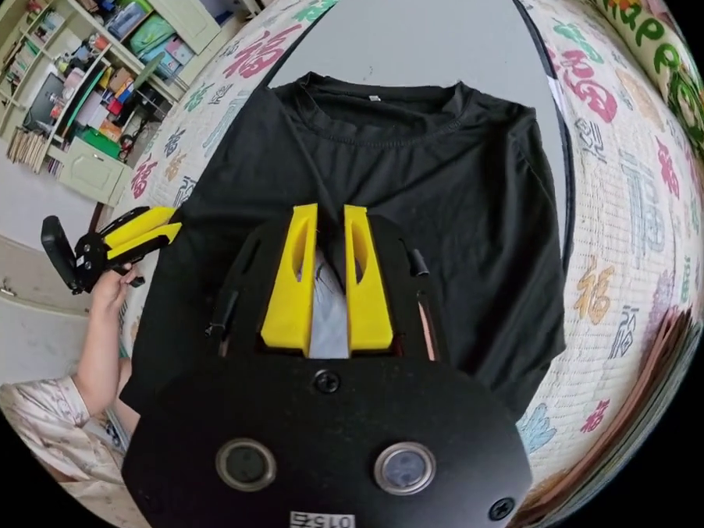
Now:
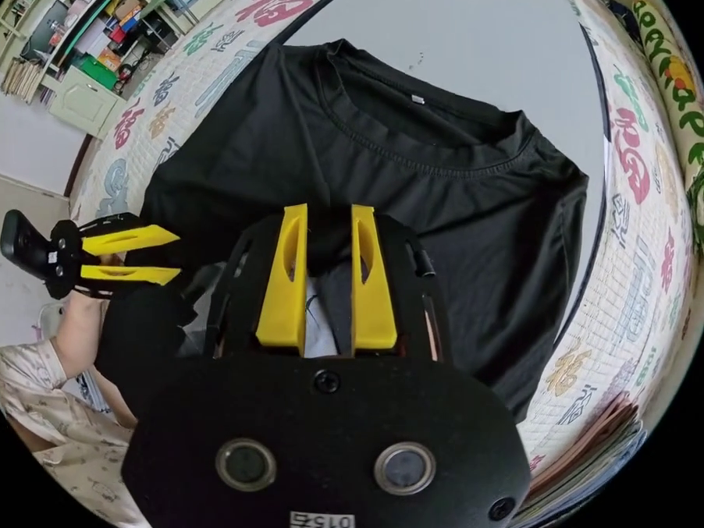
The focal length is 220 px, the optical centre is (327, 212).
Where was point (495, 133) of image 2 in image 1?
[439, 104]
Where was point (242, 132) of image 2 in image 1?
[246, 157]
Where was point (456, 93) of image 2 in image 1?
[403, 86]
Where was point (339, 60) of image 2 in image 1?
[310, 89]
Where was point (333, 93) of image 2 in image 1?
[311, 112]
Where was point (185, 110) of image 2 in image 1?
[195, 153]
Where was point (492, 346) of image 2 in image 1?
[496, 272]
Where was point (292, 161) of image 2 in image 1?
[288, 167]
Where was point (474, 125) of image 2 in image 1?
[423, 103]
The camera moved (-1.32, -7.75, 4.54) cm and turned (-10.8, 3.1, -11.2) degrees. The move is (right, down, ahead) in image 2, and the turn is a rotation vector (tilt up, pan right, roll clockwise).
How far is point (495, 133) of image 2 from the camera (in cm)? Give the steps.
Same point in image 1: (439, 104)
Lens distortion: too large to triangulate
Depth ≈ 19.7 cm
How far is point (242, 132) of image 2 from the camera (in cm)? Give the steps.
Same point in image 1: (246, 157)
Lens distortion: too large to triangulate
Depth ≈ 28.2 cm
